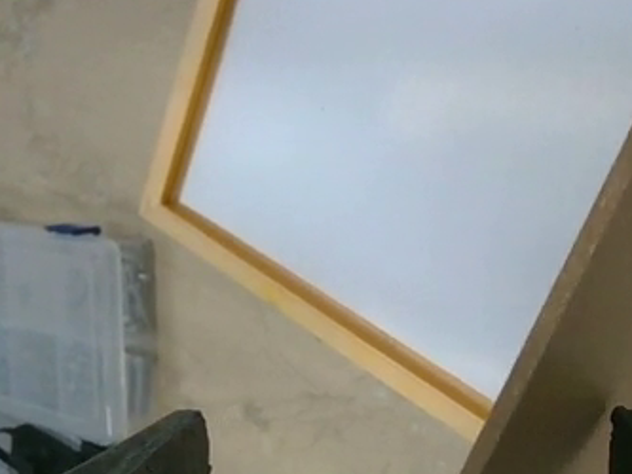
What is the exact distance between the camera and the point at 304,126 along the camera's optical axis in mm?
473

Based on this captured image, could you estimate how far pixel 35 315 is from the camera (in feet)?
1.894

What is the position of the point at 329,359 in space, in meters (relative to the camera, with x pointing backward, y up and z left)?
(-0.485, -0.072, -0.009)

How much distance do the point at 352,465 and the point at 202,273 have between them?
0.507 feet

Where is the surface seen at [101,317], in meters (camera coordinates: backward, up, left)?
(-0.548, -0.053, 0.136)

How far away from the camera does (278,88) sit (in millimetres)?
481

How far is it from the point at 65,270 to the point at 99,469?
0.463 m

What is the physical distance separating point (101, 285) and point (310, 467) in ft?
0.580

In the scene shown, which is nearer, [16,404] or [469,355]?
[469,355]

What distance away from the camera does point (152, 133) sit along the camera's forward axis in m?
0.548

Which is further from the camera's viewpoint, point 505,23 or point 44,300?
point 44,300

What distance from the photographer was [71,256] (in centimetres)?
55.2

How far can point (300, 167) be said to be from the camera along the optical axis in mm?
478

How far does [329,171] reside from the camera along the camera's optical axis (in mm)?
468

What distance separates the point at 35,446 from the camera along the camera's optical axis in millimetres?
623

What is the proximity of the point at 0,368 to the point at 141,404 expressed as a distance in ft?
0.362

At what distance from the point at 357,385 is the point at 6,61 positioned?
1.162ft

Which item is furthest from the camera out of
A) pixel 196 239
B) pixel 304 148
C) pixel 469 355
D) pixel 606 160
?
pixel 196 239

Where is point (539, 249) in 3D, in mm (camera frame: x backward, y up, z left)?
(-400, -6, -111)

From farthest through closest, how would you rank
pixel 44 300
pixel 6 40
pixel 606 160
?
pixel 6 40 > pixel 44 300 > pixel 606 160

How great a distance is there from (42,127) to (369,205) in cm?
27.5

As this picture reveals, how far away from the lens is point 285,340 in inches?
19.76

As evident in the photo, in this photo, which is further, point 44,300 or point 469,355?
point 44,300
